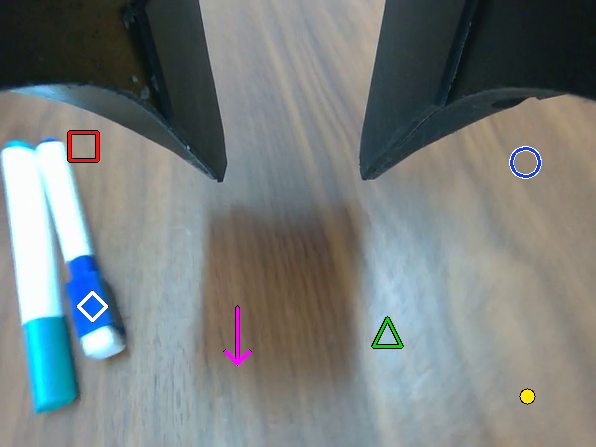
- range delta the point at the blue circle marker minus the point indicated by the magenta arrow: 0.047 meters
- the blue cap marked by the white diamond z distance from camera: 0.131 meters
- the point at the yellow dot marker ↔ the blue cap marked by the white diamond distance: 0.159 meters
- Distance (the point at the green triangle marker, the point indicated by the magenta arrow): 0.058 meters
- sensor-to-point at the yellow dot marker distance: 0.129 meters
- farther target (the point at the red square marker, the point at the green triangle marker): the point at the red square marker
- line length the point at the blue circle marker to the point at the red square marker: 0.222 meters
